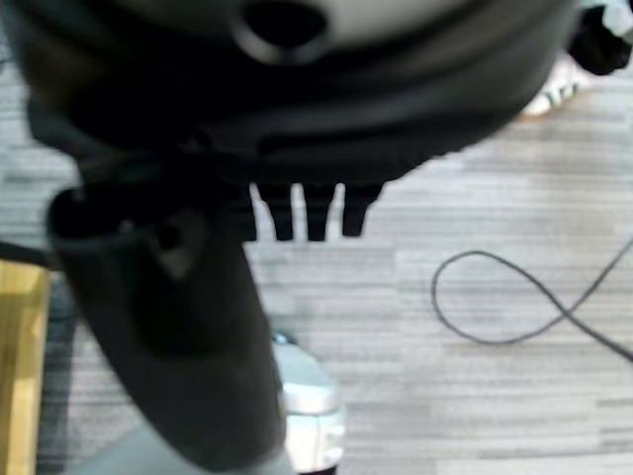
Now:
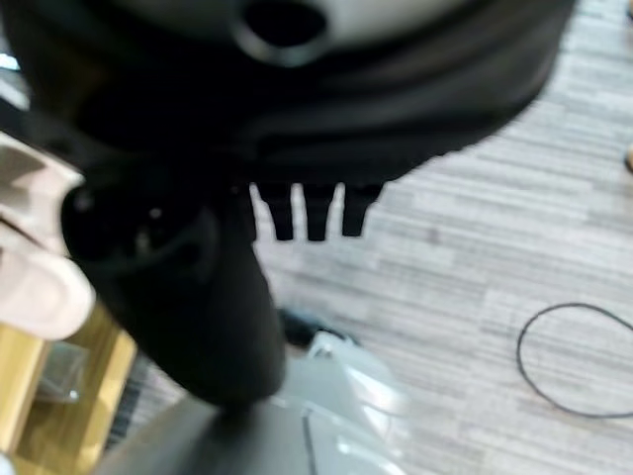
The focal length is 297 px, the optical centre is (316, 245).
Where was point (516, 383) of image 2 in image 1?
[440, 331]
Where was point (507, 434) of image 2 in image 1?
[445, 381]
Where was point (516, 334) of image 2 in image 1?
[429, 286]
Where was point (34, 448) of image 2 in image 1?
out of view
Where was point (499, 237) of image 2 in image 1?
[396, 200]
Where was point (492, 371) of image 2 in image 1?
[418, 327]
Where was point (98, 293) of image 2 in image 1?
on the gripper
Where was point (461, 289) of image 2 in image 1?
[374, 258]
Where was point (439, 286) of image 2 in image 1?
[354, 260]
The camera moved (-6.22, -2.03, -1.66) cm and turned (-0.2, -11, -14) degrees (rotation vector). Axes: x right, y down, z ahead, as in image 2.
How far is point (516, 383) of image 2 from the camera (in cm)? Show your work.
Same point in image 1: (440, 331)
Lens distortion: small
With the camera's turn undone = (440, 331) rotated by (0.2, 11, 14) degrees = (485, 376)
Parallax in x = 485 - 516 = -31 px
Pixels from centre = 485 - 316 = 169 px
Depth = (focal length * move right - pixels from centre * move ahead) / parallax = (297 * (-6.22) - 169 * (-1.66)) / (-31) = (-1847.34 - (-280.54)) / (-31) = -1566.8 / (-31) = 50.5 cm
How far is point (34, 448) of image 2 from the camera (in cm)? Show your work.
Same point in image 1: out of view, so can't triangulate
Depth by eye ~ 49.2 cm
